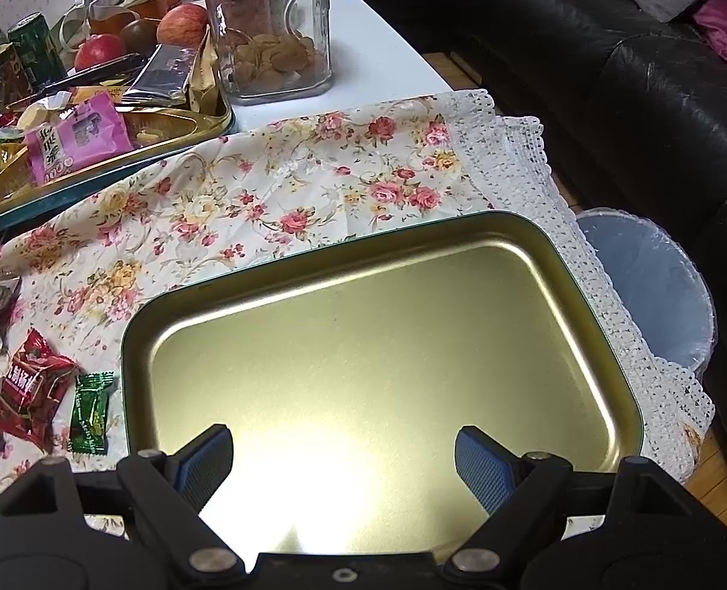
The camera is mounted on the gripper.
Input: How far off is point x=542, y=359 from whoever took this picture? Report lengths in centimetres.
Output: About 28.6 centimeters.
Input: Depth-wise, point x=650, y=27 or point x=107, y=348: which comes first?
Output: Should be point x=107, y=348.
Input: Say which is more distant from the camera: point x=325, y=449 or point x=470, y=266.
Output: Point x=470, y=266, I'd say.
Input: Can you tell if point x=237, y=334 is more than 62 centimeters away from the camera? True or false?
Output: False.
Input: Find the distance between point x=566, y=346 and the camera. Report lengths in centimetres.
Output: Around 29.0 centimeters.
